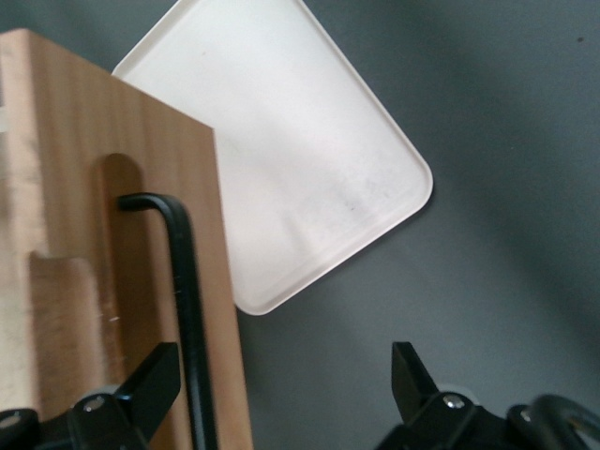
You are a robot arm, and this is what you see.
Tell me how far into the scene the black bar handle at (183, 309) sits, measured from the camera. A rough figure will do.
That's 15 cm.
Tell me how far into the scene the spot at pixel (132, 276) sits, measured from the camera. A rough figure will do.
That's 16 cm.
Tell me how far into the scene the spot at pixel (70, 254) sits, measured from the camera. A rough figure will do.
That's 14 cm.
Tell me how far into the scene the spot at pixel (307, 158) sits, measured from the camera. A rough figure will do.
That's 42 cm.
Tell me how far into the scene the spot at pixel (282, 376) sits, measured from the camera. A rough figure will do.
That's 44 cm.
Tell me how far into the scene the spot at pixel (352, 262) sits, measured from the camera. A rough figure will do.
That's 41 cm.
